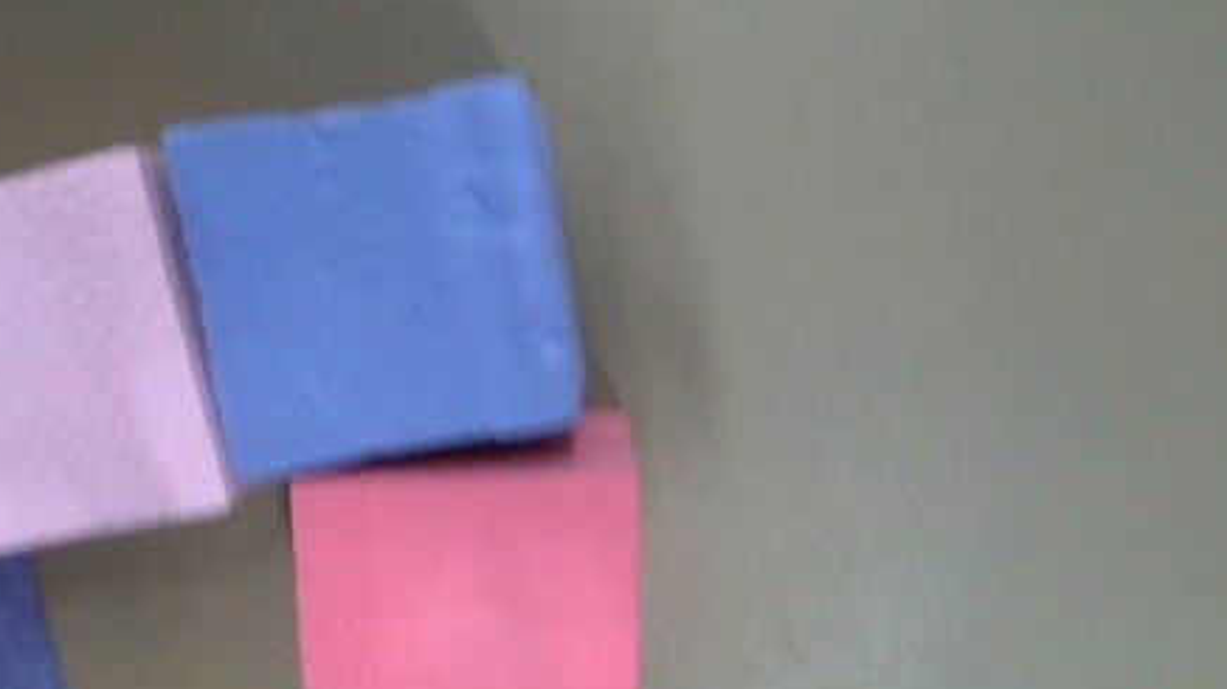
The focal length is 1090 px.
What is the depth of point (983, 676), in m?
0.249
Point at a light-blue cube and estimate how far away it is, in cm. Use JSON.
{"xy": [375, 246], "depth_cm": 18.0}
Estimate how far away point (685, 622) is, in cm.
24.7
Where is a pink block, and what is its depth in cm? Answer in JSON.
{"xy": [468, 583], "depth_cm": 18.1}
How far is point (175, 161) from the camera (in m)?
0.180
